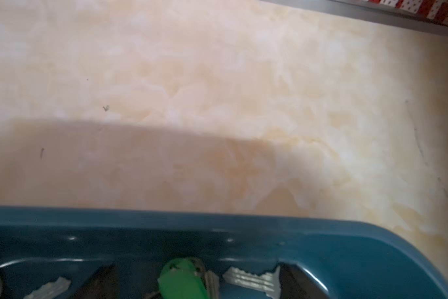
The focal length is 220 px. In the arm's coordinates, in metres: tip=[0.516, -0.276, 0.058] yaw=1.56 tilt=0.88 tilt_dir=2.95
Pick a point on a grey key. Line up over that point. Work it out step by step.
Grey key: at (264, 283)
Going straight down, the gripper lands at: (184, 270)
Offset right in the image ≈ 0.051 m
Offset up in the image ≈ -0.008 m
Image right, in the arm's axes = (cos(yaw), sin(yaw)) = (cos(1.56), sin(1.56)) = (0.011, 1.000)
Image up, in the arm's axes = (-sin(yaw), cos(yaw)) = (-1.000, 0.011)
Move = offset right × image right + offset up × image up = 0.051 × (0.011, 1.000) + (-0.008) × (-1.000, 0.011) = (0.009, 0.051) m
New position = tip + move = (0.516, -0.276) + (0.009, 0.051) = (0.525, -0.225) m
Distance to move = √(0.009² + 0.051²) = 0.052 m
Lined up to begin with (within 0.02 m)? 0.052 ≥ 0.02, so no
